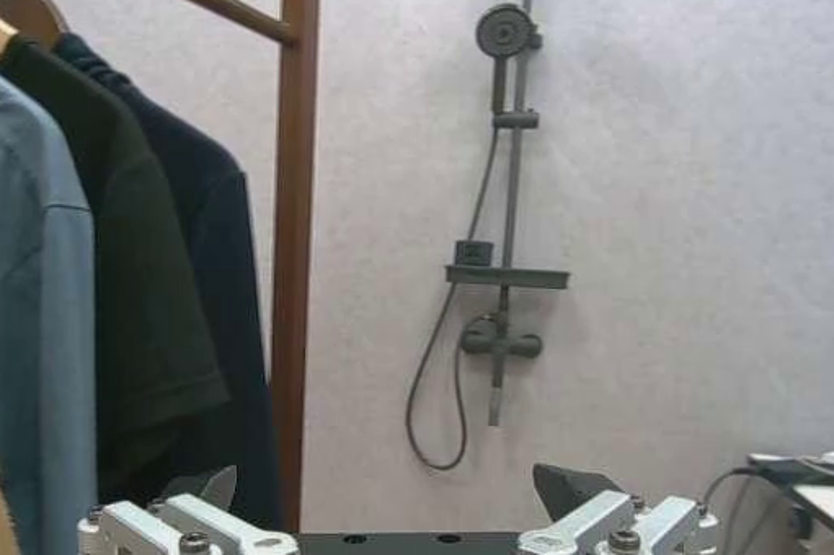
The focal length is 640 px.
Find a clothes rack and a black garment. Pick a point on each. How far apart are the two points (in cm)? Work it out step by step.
Clothes rack: pixel (294, 31), depth: about 80.7 cm
Black garment: pixel (160, 377), depth: about 37.7 cm
Gap in the image plane: about 40.7 cm
Depth gap = 80.7 - 37.7 = 43.0 cm
Total distance = sqrt(gap in the image plane^2 + depth gap^2) = sqrt(40.7^2 + 43.0^2) = 59.2 cm
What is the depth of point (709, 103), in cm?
143.1
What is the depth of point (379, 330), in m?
1.650
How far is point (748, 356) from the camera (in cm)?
145.3
